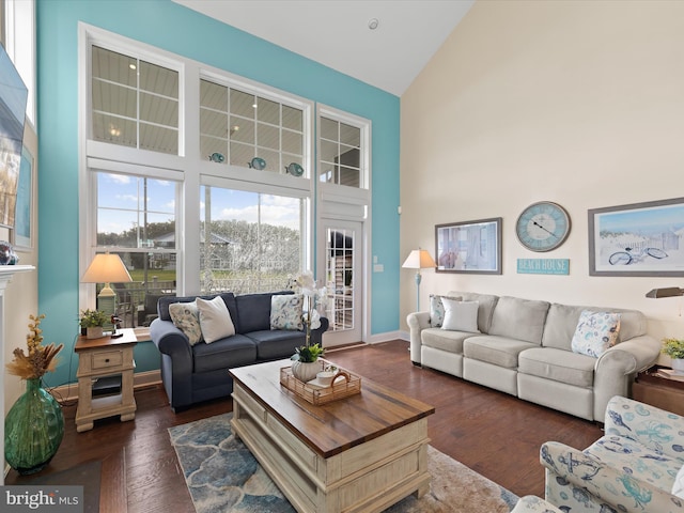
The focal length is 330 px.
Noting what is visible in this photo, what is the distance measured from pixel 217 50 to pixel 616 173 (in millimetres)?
4713

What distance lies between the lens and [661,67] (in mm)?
3100

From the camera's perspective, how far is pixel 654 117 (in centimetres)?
313

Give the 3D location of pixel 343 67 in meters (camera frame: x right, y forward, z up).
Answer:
(0.02, 5.08, 2.91)

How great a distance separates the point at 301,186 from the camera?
4.77 metres

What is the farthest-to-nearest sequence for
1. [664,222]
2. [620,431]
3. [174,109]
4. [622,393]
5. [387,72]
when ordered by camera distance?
[387,72] > [174,109] > [664,222] > [622,393] > [620,431]

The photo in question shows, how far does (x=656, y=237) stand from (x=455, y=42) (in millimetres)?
3736

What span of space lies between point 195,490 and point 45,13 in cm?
426

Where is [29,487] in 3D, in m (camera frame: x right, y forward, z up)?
(-1.71, 1.80, -1.27)

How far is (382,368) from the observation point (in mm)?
4168

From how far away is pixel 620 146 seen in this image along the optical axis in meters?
3.34

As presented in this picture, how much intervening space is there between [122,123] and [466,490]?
14.9ft

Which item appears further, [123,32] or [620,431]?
[123,32]

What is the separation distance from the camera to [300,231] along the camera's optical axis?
4883 millimetres

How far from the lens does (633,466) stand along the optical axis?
147 cm

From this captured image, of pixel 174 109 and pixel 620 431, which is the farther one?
pixel 174 109

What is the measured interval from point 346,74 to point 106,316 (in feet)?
15.2

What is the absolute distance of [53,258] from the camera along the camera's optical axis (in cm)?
312

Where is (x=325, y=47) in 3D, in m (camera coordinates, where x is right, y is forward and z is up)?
(-0.24, 4.71, 2.99)

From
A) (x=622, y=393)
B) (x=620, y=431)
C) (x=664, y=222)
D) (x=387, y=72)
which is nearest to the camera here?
(x=620, y=431)

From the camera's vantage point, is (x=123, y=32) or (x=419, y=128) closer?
(x=123, y=32)

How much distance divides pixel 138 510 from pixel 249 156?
150 inches

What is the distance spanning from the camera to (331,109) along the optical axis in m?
5.06
